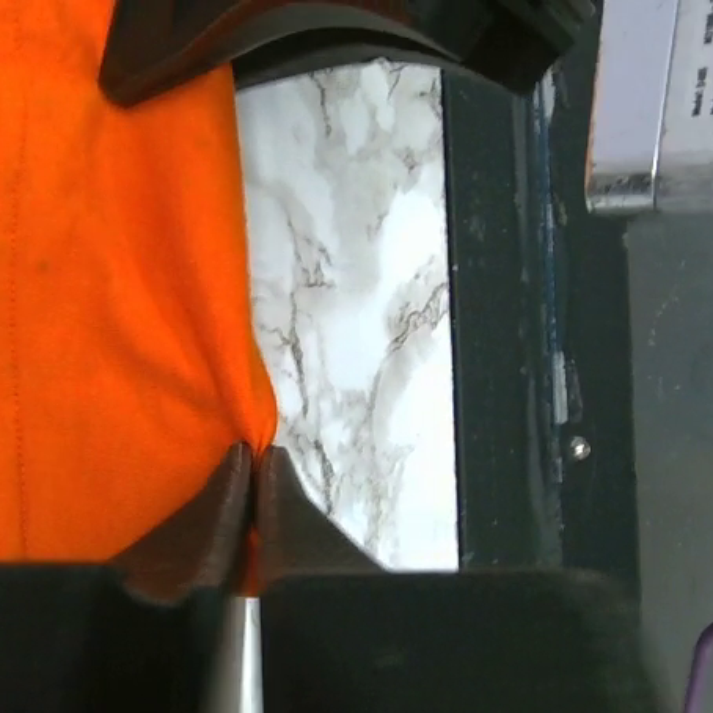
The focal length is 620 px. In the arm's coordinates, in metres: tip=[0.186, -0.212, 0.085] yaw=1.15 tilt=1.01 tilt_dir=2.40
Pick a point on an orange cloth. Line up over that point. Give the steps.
Orange cloth: pixel (22, 368)
Spot straight below the gripper: (174, 449)
Gap right in the picture ~ -0.051 m
Gap up in the picture ~ 0.024 m
Picture right, in the arm's axes = (cos(yaw), sin(yaw)) = (cos(1.15), sin(1.15)) = (0.408, 0.913)
Picture up, in the arm's axes = (-sin(yaw), cos(yaw)) = (-0.913, 0.408)
Move = gap right * picture right + gap up * picture up = -0.051 * (0.408, 0.913) + 0.024 * (-0.913, 0.408) = (-0.043, -0.037) m
Goal = tip + move = (0.186, -0.212) + (-0.043, -0.037) = (0.143, -0.249) m
Distance to move = sqrt((-0.043)**2 + (-0.037)**2) = 0.057 m
Lined up already (within 0.02 m)? 0.057 >= 0.02, so no
